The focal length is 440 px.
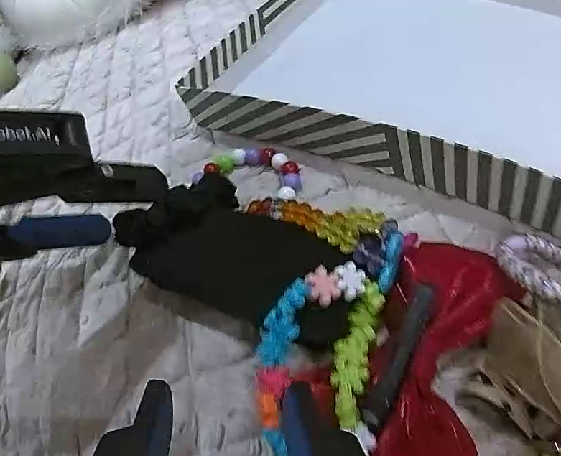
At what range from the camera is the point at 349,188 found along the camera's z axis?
0.226m

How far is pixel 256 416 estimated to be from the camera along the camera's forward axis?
0.163 meters

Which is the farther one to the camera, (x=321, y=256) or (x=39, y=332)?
(x=39, y=332)

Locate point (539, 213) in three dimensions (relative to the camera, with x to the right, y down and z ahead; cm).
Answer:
(11.4, -0.9, 17.1)

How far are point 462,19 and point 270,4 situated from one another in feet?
0.485

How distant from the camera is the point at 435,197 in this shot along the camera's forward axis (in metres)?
0.208

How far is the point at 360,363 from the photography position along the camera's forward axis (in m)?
0.144

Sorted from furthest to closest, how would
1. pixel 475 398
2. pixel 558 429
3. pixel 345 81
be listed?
pixel 345 81, pixel 475 398, pixel 558 429

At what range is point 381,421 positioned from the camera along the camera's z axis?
0.422 ft

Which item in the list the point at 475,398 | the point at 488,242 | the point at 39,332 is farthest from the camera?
the point at 39,332

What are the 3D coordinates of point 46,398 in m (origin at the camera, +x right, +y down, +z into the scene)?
(-0.121, 0.088, 0.195)

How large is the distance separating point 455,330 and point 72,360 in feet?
0.600

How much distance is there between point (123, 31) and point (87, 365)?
442 mm

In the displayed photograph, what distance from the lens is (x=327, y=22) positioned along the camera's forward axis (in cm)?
33.8

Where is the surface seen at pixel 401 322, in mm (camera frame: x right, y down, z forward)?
(44, 32, 152)

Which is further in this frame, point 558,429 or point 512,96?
point 512,96

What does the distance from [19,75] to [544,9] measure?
0.663 meters

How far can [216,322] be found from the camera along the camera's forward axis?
19.6 centimetres

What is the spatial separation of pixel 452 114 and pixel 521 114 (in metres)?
0.042

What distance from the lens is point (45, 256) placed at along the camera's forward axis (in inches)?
10.30

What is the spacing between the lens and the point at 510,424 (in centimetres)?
13.2

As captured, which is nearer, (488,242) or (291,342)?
(291,342)

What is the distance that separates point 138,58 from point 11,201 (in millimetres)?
323
